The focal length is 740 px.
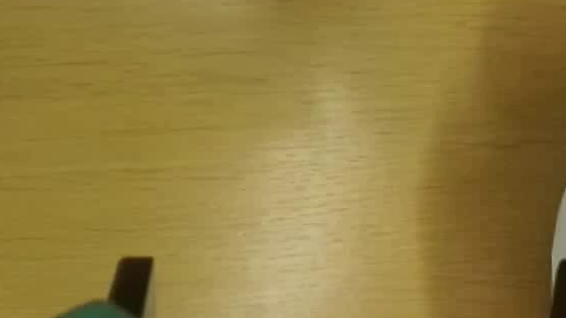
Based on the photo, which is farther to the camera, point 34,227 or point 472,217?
point 472,217

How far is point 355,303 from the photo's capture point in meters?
0.362

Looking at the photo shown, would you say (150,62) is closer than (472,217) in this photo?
Yes

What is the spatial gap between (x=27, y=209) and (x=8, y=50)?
2.86 inches

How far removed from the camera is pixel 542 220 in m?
0.366

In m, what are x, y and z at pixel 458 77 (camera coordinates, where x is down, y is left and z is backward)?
(-0.037, -0.079, -0.348)

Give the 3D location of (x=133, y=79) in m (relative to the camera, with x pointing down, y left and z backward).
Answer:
(-0.036, 0.067, -0.329)

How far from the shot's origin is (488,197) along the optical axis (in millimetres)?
361

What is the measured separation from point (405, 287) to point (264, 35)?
5.46 inches

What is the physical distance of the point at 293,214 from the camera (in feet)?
1.148

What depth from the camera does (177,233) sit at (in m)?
0.344

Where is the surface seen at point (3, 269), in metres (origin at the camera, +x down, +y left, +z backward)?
(0.052, 0.131, -0.337)

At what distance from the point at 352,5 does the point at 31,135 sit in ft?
0.510

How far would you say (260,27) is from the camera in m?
0.333

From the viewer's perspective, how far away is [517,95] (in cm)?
35.3

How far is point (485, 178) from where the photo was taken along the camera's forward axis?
0.359 meters

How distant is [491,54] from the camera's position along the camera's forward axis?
0.348 metres

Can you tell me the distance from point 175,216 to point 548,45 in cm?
18.7

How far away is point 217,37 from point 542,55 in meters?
0.148

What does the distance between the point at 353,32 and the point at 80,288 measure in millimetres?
173
